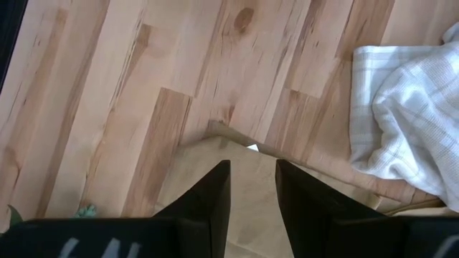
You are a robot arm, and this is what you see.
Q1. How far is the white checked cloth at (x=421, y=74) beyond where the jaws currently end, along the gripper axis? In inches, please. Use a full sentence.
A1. Looking down the gripper's axis, the fingertips are behind the white checked cloth at (x=421, y=74) by 5.8 in.

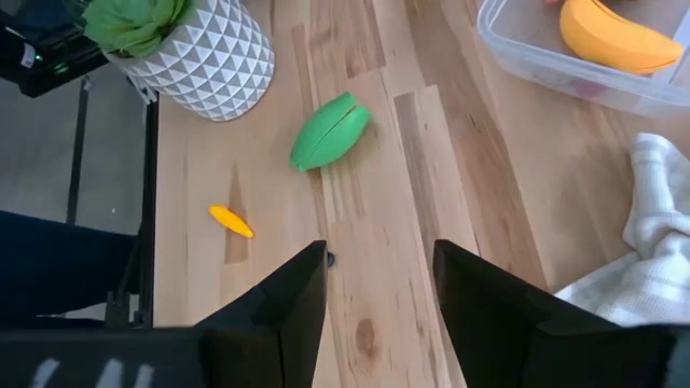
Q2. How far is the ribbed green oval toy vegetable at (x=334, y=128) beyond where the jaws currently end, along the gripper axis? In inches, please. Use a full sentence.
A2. Looking down the gripper's axis, the fingertips are behind the ribbed green oval toy vegetable at (x=334, y=128) by 8.8 in.

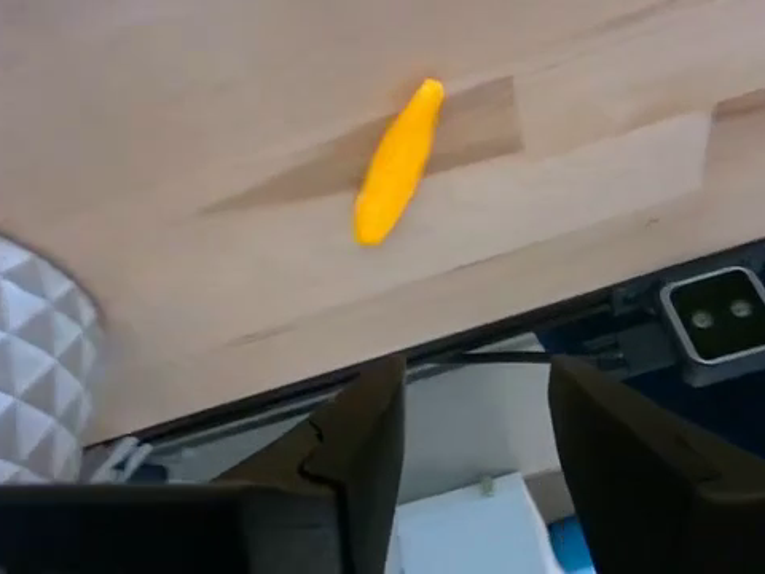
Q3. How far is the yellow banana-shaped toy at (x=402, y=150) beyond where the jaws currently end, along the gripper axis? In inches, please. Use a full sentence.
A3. Looking down the gripper's axis, the fingertips are behind the yellow banana-shaped toy at (x=402, y=150) by 3.0 in.

